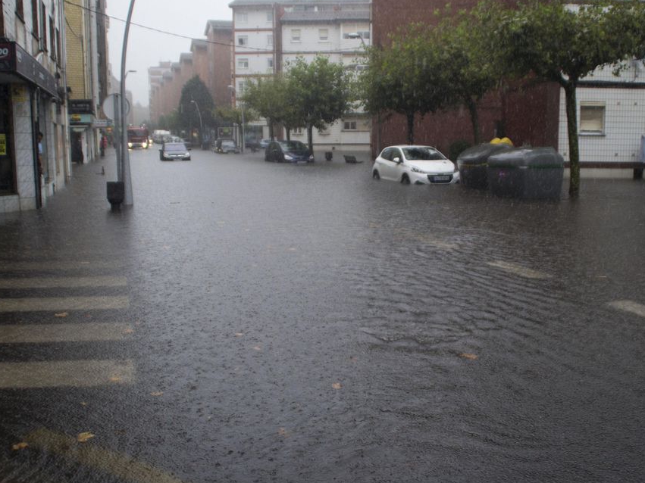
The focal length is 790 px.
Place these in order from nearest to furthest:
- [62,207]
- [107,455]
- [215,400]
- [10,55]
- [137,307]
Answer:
[107,455] < [215,400] < [137,307] < [10,55] < [62,207]

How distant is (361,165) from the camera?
4591 cm

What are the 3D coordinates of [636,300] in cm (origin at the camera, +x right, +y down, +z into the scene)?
(294, 55, 723)

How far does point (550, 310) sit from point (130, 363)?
3.63 meters

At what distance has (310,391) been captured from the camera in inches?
186

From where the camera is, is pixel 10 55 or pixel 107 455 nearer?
pixel 107 455

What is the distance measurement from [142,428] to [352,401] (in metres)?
1.18

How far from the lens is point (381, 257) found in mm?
10043

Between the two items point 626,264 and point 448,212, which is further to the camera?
point 448,212

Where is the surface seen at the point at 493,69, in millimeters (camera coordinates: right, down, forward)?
(4576, -4606, 20784)

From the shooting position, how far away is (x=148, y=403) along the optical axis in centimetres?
455

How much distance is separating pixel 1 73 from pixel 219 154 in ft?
198

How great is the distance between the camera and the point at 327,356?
5474mm

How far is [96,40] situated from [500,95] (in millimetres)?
40415

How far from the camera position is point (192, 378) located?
5.02 metres

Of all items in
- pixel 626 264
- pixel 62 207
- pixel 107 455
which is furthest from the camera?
pixel 62 207

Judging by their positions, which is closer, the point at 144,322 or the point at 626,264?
the point at 144,322

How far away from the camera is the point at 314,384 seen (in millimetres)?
4848

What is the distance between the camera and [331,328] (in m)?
6.25

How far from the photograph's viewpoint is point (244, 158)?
6096 cm

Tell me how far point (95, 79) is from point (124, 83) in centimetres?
4236

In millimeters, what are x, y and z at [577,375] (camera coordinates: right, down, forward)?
(1621, 857, 4918)

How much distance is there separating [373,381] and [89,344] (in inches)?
89.3
